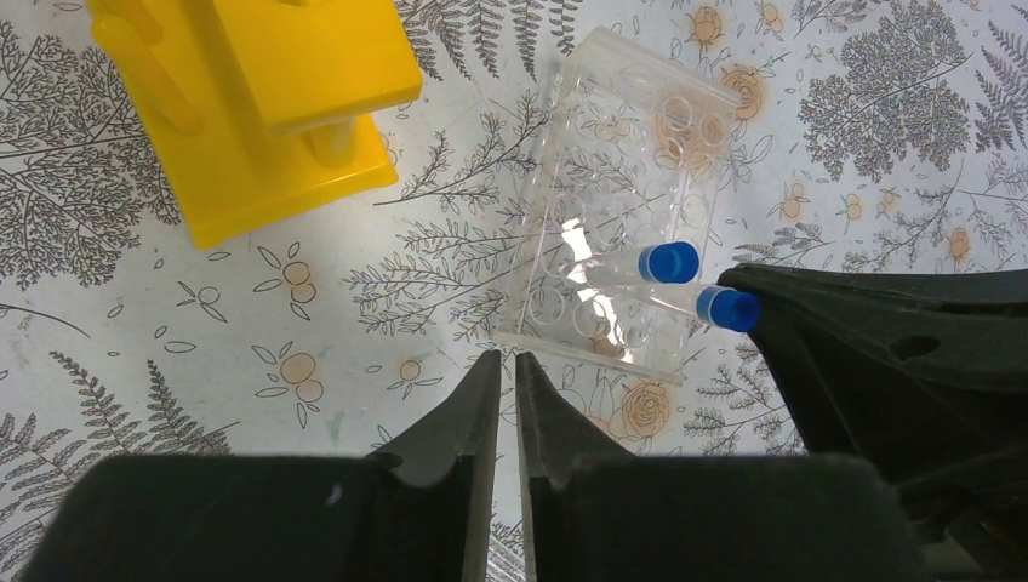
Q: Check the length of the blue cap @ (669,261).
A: 0.7 in
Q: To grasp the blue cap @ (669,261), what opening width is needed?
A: 0.5 in
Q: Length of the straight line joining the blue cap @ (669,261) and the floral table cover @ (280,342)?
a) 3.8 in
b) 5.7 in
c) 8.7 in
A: b
